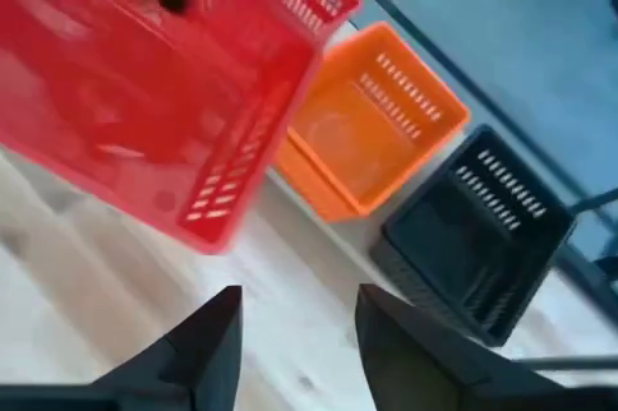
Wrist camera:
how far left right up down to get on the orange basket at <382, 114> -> Right 100 millimetres, up 23 millimetres.
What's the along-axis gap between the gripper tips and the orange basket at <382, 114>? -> About 299 millimetres.
